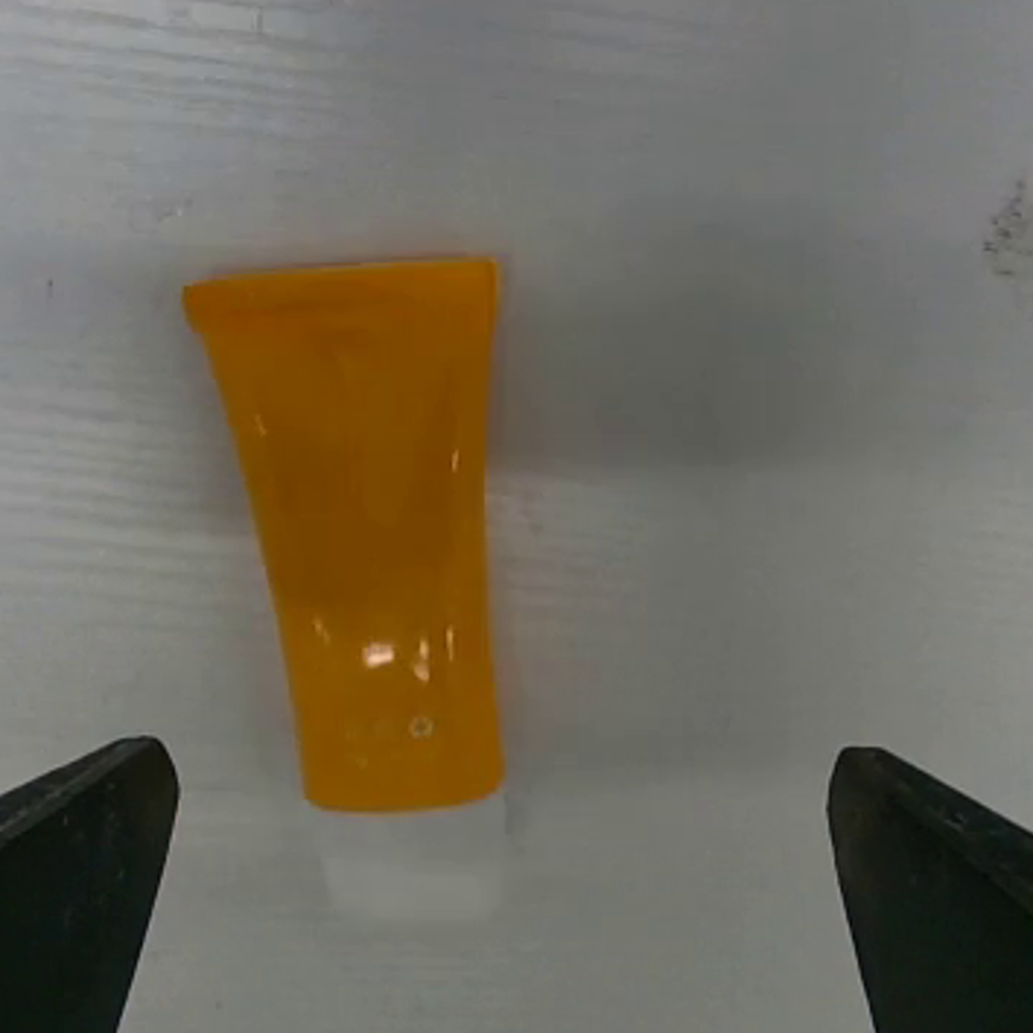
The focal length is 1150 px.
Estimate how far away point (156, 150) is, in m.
0.16
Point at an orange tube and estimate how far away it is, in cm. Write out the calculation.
Location: (366, 526)
Edges: (340, 265), (379, 812)
Size in pixels = √((379 − 340)² + (812 − 265)²) = 548 px
True size ≈ 9.0 cm
Depth = focal length × true size / size in pixels = 1150 × 9.0 / 548 = 18.9 cm
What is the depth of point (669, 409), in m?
0.19
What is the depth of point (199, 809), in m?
0.22
